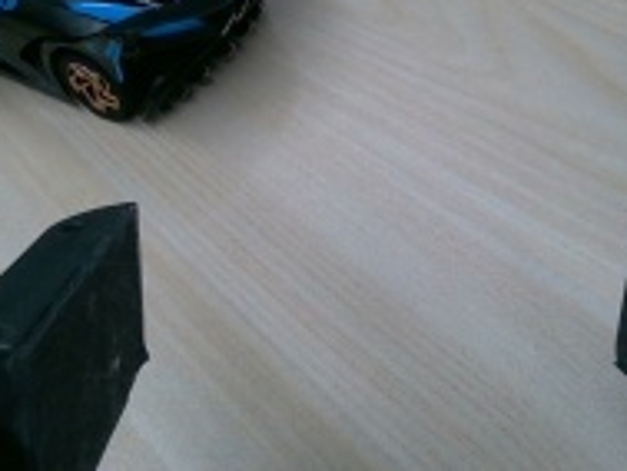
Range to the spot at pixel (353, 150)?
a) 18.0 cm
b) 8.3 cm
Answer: a
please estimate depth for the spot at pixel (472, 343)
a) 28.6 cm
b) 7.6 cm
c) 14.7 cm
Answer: c
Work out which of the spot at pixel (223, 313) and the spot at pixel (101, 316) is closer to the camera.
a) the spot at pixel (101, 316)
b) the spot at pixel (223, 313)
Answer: a
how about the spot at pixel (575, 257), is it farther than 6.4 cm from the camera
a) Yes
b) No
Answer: a
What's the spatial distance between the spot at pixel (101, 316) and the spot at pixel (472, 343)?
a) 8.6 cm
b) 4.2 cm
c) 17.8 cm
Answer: a
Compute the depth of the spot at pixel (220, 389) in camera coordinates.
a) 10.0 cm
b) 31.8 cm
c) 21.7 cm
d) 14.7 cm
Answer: d
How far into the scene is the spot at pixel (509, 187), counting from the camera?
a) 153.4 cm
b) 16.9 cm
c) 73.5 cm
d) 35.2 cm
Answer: b
